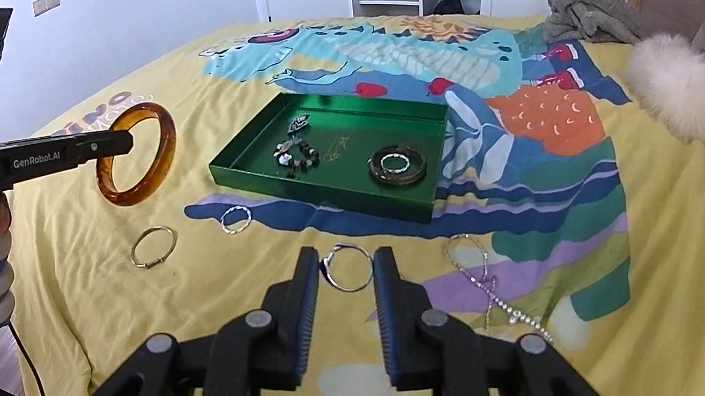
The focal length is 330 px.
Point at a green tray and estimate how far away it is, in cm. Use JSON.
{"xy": [349, 128], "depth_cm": 52.4}
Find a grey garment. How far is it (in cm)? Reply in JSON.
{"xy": [581, 14], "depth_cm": 59.8}
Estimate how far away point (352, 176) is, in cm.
43.4
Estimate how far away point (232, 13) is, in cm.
233.8
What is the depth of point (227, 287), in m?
0.312
